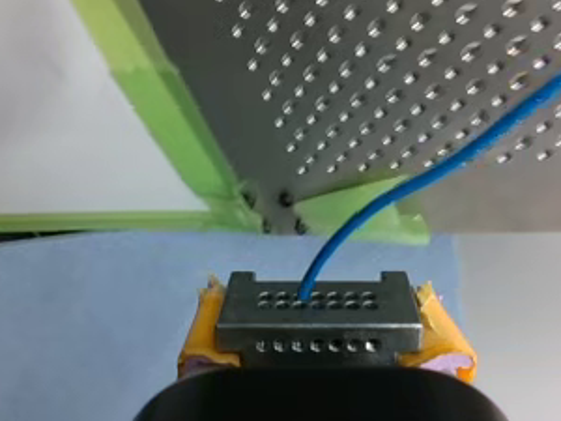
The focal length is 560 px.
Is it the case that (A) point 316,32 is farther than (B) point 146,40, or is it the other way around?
(B) point 146,40

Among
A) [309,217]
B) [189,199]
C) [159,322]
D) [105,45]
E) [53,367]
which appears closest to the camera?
[105,45]

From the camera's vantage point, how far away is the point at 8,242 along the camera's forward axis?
0.540m

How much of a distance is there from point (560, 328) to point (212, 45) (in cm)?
37.4

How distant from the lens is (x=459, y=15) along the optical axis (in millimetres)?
254

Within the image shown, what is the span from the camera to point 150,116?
1.185 ft

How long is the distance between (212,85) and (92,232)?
0.239 metres

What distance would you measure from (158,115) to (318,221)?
12.7 centimetres

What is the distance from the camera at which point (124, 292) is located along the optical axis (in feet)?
1.785

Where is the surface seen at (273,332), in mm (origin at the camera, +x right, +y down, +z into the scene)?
(-1, 23, 108)

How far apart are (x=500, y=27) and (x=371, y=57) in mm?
61

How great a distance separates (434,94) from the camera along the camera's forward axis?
0.293 meters

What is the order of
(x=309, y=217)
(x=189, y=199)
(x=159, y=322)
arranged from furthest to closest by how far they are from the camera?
(x=159, y=322)
(x=189, y=199)
(x=309, y=217)

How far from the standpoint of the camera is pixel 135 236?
495 millimetres

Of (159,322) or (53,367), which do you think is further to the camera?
(53,367)

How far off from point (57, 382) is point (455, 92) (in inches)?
21.86

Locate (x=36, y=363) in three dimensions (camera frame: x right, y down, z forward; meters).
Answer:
(-0.273, 0.172, 0.643)

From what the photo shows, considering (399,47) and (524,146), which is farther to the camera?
(524,146)

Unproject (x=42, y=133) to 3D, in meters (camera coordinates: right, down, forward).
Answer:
(-0.168, -0.054, 0.410)

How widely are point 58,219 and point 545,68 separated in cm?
40.8

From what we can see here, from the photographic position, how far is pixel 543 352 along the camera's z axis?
1.665 ft

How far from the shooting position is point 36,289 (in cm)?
56.4

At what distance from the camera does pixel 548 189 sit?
12.66 inches
